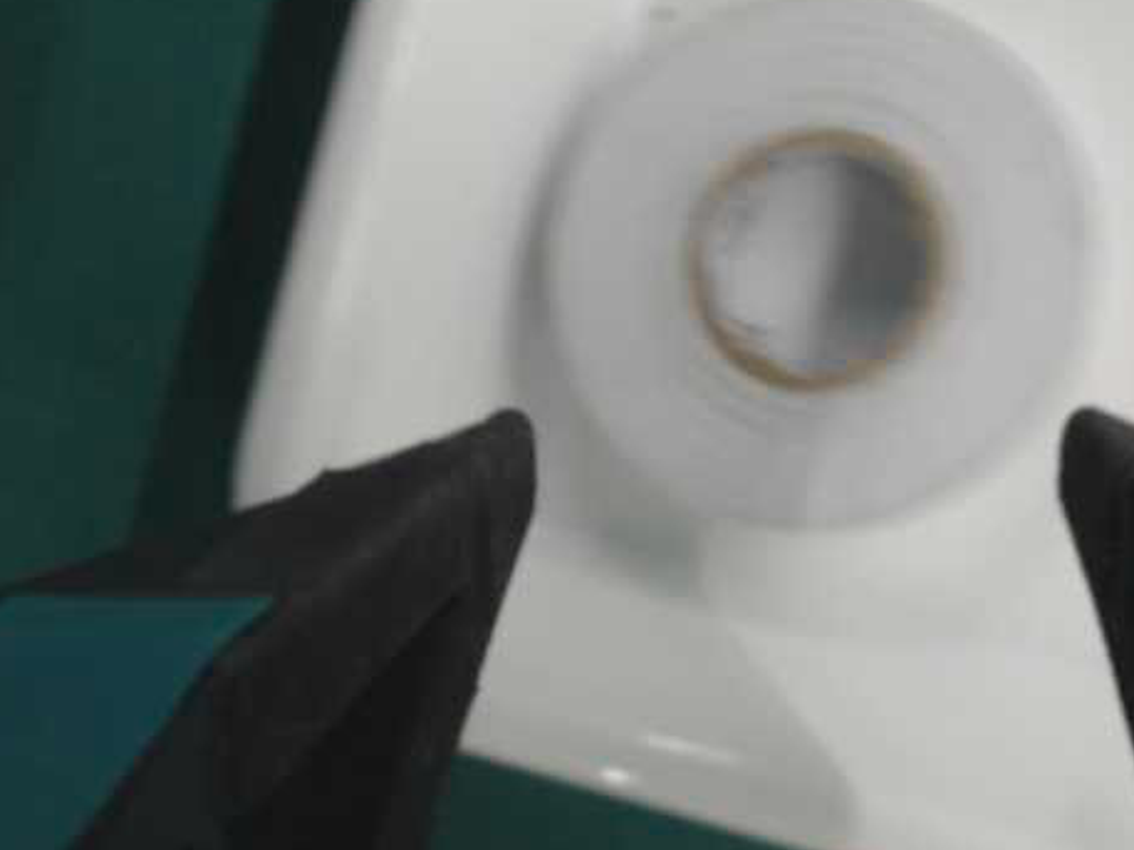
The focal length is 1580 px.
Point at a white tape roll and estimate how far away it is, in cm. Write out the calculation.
Pixel: (820, 226)
Edges: (548, 268), (1087, 246)
Apparent size = √((1087 − 548)² + (268 − 246)²) = 539 px
Real size ≈ 7.4 cm
Distance from the camera = focal length × real size / apparent size = 1580 × 7.4 / 539 = 21.7 cm
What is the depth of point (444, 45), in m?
0.226
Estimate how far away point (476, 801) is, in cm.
24.1
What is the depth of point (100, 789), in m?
0.091
